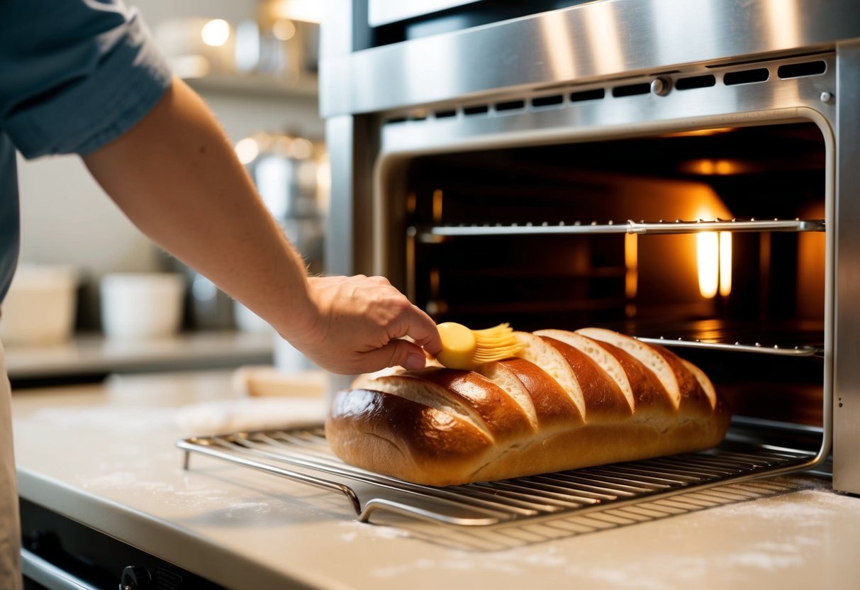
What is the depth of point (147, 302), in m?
3.172
